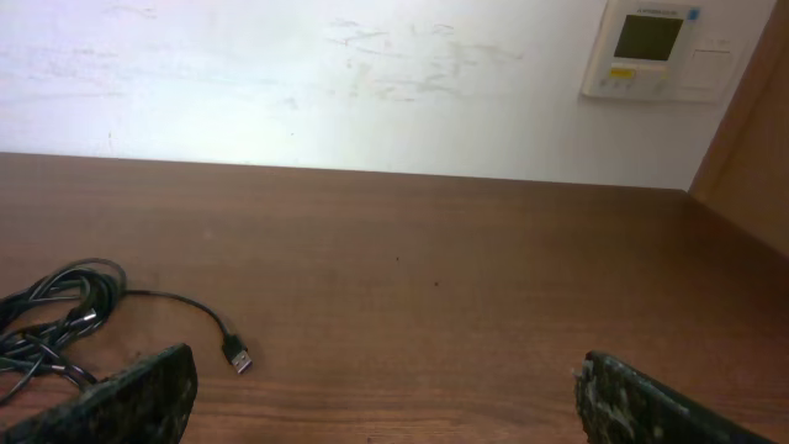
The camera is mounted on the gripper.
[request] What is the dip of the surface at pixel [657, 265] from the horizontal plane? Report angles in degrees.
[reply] about 0°
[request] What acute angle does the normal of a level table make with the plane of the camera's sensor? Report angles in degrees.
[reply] about 30°
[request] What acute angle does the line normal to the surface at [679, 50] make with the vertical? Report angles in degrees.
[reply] about 90°
